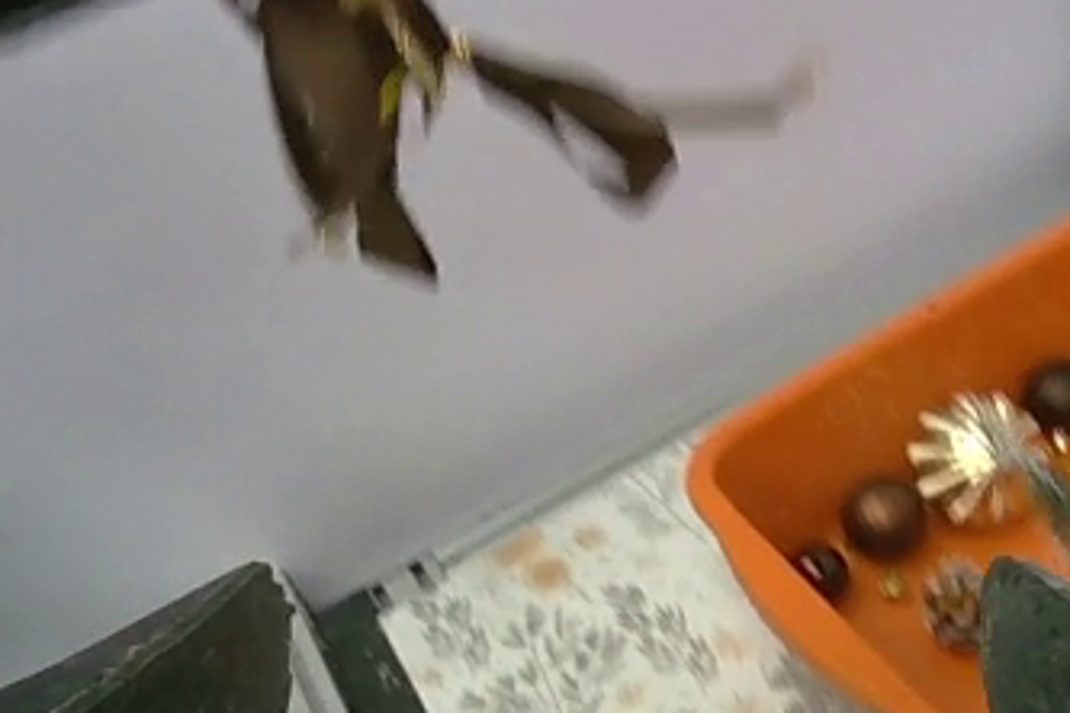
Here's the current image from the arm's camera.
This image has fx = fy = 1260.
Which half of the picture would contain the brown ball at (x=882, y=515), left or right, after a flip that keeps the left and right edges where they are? Right
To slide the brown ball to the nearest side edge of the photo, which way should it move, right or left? Right
